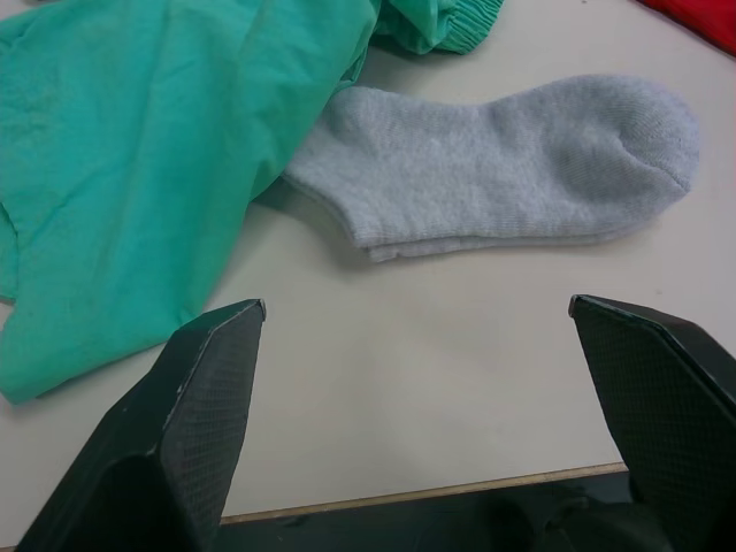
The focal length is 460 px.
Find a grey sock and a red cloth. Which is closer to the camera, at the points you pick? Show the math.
Grey sock: at (573, 160), depth ~ 19.3 cm
Red cloth: at (711, 17), depth ~ 26.2 cm
Comparison: 19.3 < 26.2
Answer: grey sock
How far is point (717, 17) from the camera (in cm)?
26.2
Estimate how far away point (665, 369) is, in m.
0.069
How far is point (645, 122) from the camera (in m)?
0.195
